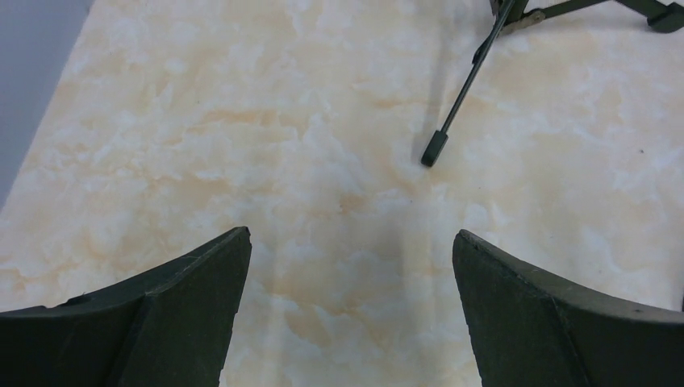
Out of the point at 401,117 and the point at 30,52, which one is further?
the point at 30,52

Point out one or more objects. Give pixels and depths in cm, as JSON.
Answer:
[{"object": "tripod leg", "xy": [435, 148], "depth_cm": 20.4}]

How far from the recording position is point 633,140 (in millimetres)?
209

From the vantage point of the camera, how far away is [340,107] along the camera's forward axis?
0.232 m

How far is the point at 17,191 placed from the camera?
0.229 meters

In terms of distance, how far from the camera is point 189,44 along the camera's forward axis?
259mm

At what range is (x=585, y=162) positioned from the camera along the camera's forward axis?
206 mm

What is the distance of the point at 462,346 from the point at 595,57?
0.206 meters

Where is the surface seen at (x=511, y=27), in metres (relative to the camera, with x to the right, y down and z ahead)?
(0.108, -0.109, 0.228)

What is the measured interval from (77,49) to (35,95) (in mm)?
50

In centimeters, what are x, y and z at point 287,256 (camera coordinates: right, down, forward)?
(-3.5, 3.6, 20.1)

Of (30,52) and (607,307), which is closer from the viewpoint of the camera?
(607,307)

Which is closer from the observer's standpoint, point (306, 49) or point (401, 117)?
point (401, 117)

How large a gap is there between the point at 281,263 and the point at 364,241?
0.163ft

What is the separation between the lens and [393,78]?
9.29 inches

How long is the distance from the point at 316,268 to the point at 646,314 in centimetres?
15.4

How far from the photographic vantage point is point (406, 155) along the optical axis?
0.217m

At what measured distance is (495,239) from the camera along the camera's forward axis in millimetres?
195
